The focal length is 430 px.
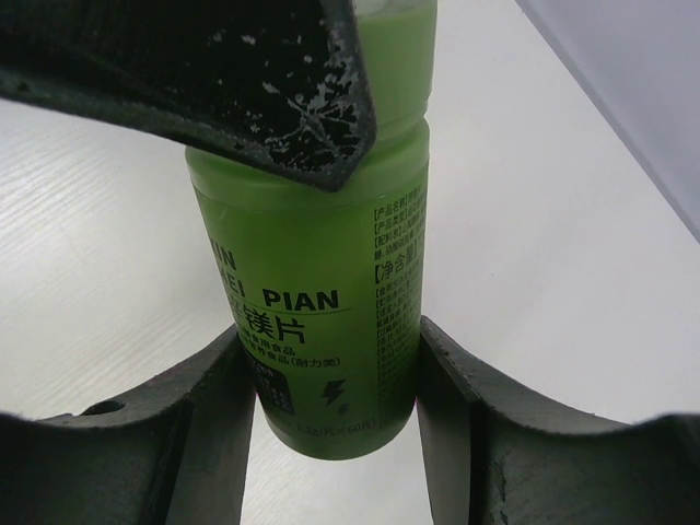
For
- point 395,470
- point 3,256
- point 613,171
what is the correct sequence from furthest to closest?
point 613,171 → point 395,470 → point 3,256

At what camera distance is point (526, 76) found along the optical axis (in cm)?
44.9

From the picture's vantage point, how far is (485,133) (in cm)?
42.4

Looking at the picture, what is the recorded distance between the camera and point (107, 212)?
12.59 inches

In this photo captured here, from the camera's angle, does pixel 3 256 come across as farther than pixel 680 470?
Yes

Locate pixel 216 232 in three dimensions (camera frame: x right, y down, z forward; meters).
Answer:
(-0.028, -0.007, 0.088)

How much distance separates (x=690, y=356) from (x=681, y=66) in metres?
0.299

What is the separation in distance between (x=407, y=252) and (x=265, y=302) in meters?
0.032

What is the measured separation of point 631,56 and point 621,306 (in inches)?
10.25

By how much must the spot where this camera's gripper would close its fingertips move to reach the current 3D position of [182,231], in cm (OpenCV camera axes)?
(-12.7, -4.7, 18.3)

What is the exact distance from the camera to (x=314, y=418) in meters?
0.109

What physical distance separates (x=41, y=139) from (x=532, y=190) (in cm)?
42.9

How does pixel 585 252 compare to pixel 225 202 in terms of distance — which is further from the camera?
pixel 585 252

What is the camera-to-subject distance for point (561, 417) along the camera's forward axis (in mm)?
66

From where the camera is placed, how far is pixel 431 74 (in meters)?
0.077

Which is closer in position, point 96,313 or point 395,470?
point 96,313

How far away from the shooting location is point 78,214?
1.030 feet

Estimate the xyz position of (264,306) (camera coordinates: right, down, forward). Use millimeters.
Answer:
(-18, 9, 91)

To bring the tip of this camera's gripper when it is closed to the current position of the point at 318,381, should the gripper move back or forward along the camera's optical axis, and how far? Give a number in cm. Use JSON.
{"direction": "back", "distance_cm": 4.9}

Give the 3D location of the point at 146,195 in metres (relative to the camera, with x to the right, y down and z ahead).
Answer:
(-0.157, -0.055, 0.329)

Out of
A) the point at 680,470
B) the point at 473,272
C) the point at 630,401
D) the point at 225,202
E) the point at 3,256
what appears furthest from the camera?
the point at 630,401

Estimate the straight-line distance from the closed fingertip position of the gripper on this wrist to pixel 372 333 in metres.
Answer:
0.054

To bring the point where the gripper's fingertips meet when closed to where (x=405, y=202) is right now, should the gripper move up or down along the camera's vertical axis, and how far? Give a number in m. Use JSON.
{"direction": "up", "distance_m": 0.032}

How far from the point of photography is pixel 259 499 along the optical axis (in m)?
0.321

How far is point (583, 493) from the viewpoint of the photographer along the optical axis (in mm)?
48

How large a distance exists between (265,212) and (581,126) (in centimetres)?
48.7

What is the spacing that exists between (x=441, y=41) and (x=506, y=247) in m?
0.216
